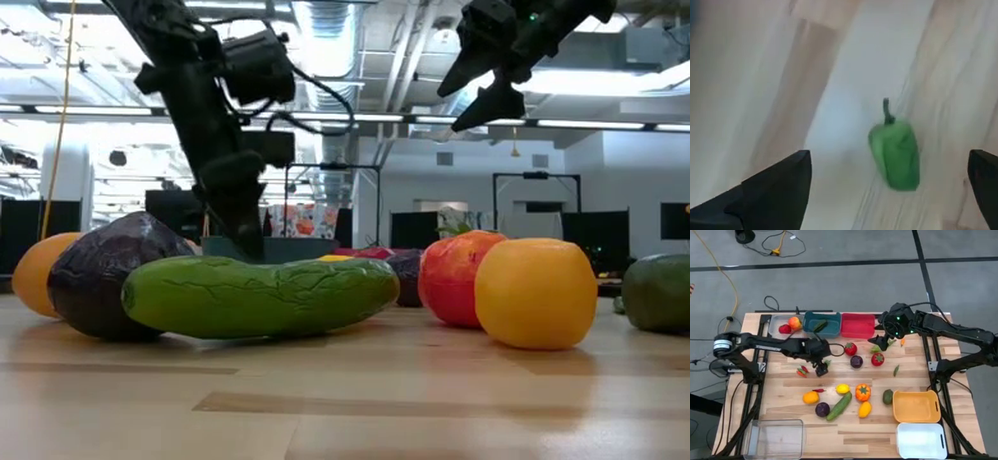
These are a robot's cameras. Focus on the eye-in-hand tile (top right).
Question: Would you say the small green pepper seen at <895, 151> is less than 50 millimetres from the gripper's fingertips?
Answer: yep

